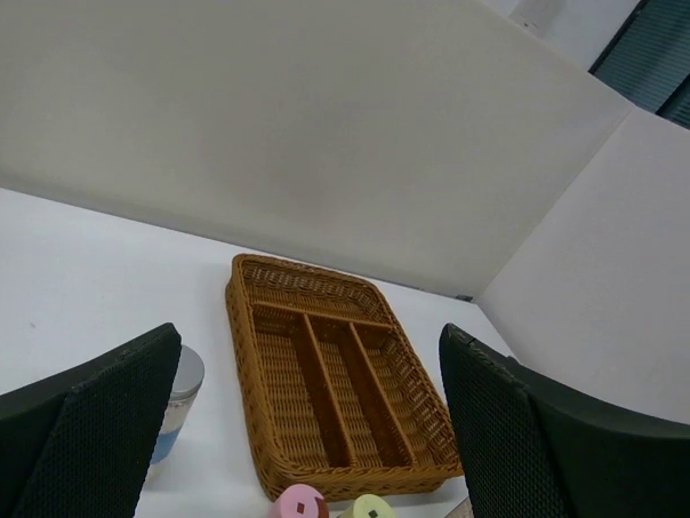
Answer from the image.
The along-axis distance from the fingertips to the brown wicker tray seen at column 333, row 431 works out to 12.5 centimeters.
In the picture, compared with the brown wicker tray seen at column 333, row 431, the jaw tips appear higher.
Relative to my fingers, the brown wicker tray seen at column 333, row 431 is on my right.
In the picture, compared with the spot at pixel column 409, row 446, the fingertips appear higher.
